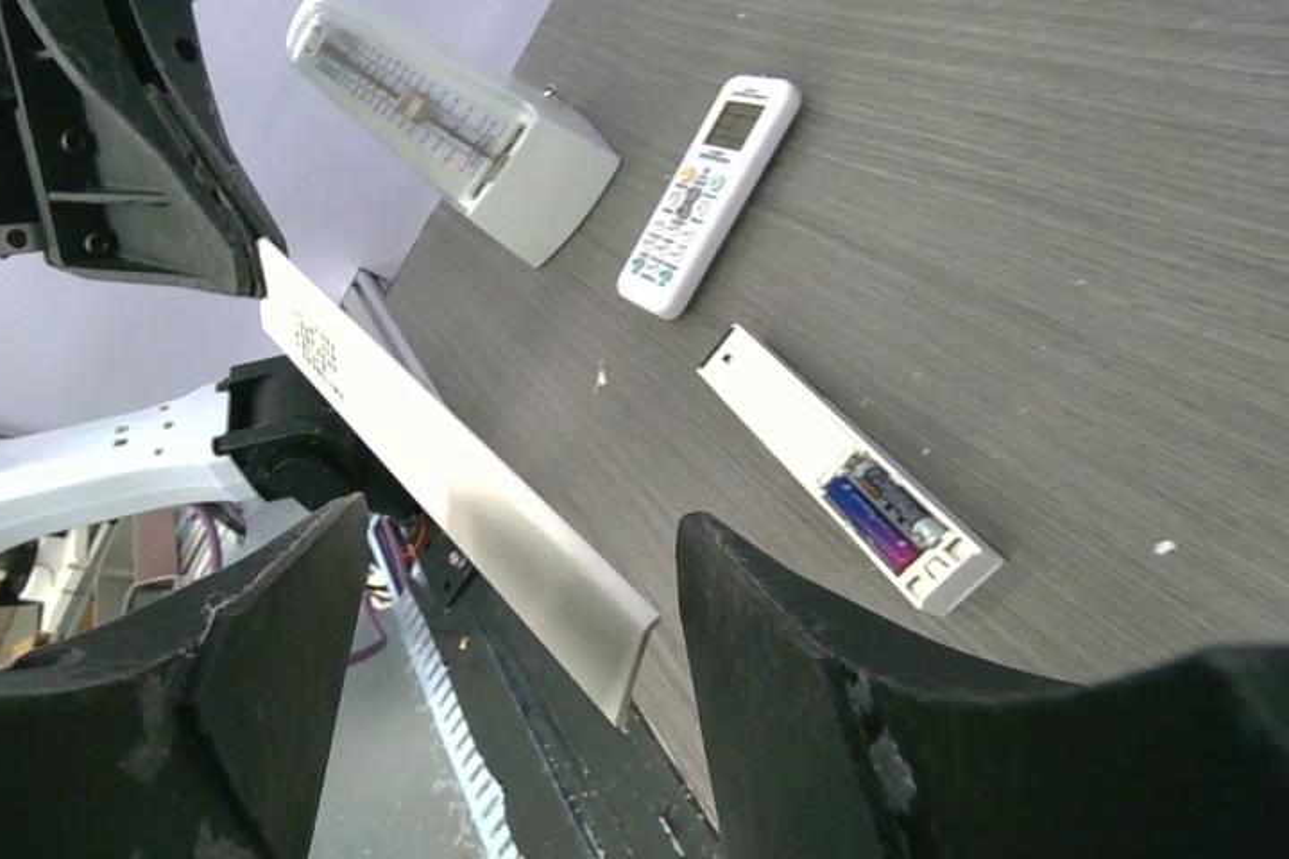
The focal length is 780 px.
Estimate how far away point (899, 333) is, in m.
0.319
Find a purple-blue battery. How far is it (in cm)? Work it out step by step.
Pixel: (854, 505)
Opposite edges: (830, 481), (910, 563)
Apparent size = √((910 − 830)² + (563 − 481)²) = 115 px
Physical size ≈ 4.2 cm
Depth = focal length × physical size ÷ apparent size = 780 × 4.2 ÷ 115 = 28.5 cm
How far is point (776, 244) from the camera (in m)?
0.382
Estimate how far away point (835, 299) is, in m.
0.348
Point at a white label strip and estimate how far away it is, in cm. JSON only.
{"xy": [575, 600], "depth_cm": 12.7}
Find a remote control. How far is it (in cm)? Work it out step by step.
Pixel: (754, 111)
Opposite edges: (643, 306), (771, 79)
Apparent size = √((771 − 643)² + (306 − 79)²) = 261 px
Physical size ≈ 13.0 cm
Depth = focal length × physical size ÷ apparent size = 780 × 13.0 ÷ 261 = 38.9 cm
